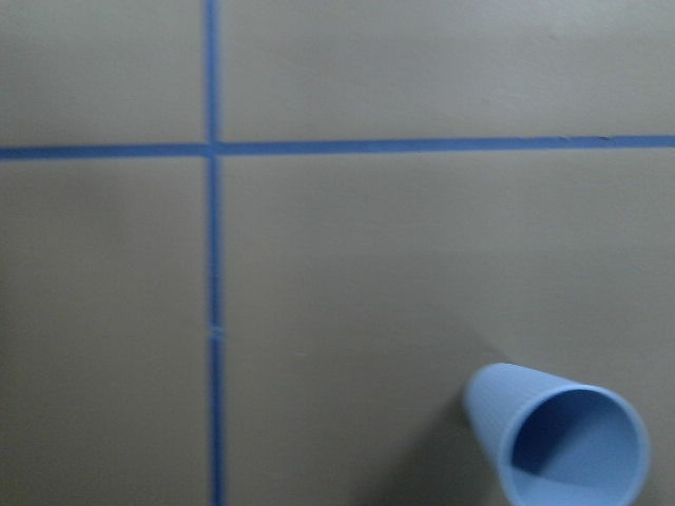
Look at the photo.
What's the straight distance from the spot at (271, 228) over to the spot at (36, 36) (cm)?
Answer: About 21.9 cm.
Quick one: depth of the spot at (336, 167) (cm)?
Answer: 36.6 cm or so.
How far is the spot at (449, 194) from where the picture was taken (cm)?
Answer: Roughly 37.1 cm from the viewpoint.
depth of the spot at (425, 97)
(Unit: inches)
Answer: That's 14.6 in.
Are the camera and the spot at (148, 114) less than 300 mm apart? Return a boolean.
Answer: False
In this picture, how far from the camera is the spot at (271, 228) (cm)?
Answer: About 36.3 cm from the camera.
